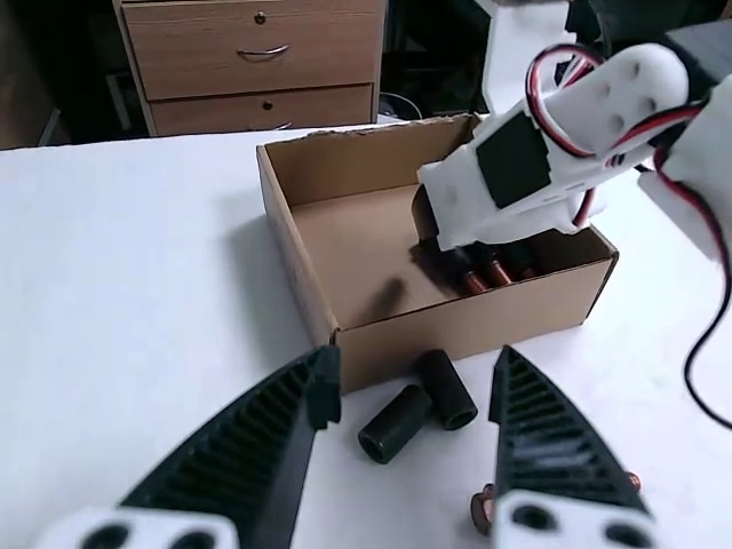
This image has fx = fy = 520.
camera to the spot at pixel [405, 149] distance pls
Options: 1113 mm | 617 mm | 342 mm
342 mm
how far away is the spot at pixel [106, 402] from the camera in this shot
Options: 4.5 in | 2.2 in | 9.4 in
9.4 in
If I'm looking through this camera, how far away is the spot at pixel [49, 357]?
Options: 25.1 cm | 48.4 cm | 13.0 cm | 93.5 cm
25.1 cm
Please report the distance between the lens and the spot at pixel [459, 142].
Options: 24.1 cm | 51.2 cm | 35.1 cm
35.1 cm
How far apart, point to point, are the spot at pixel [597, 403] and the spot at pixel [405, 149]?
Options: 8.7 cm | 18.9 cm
18.9 cm
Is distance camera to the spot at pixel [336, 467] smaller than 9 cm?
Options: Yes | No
No
